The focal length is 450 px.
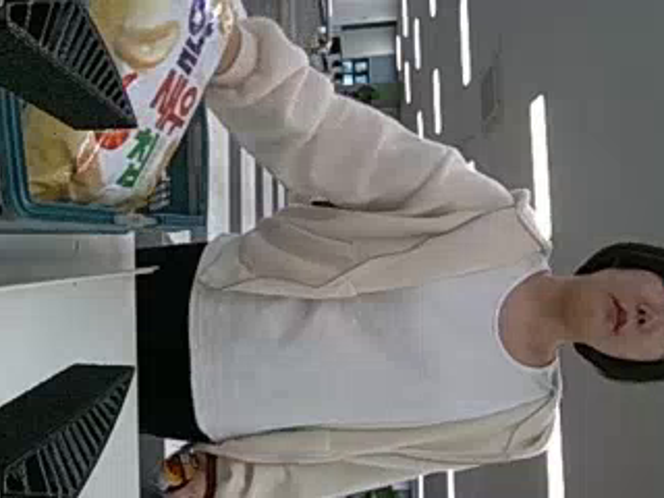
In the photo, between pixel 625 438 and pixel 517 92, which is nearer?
pixel 625 438

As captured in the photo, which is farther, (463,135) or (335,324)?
(463,135)

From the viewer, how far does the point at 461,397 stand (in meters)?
0.725

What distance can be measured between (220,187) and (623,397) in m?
3.100

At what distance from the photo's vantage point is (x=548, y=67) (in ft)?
12.964

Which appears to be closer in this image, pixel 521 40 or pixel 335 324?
pixel 335 324

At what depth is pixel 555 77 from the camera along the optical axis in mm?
3840

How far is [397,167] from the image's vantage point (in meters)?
0.672

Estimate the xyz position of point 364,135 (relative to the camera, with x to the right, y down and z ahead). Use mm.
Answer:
(45, -165, 660)

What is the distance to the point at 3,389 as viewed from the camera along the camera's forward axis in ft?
1.278

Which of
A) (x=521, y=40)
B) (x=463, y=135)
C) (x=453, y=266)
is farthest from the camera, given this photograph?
(x=463, y=135)

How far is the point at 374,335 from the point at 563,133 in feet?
11.973

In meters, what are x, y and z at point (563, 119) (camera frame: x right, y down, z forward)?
(1.833, -1.035, 3.711)

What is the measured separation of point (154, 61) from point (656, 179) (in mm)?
3039

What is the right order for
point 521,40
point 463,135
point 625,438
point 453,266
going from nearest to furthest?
point 453,266, point 625,438, point 521,40, point 463,135

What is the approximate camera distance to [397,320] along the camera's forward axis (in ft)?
2.281

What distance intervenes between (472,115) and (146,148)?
6402 millimetres

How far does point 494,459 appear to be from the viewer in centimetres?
75.3

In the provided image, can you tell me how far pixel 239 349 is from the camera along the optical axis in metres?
0.704

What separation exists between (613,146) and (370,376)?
3.054 meters

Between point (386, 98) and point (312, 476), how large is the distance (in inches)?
340.96

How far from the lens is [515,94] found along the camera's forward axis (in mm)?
4687

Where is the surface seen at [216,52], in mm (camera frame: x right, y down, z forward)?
(-103, -176, 393)
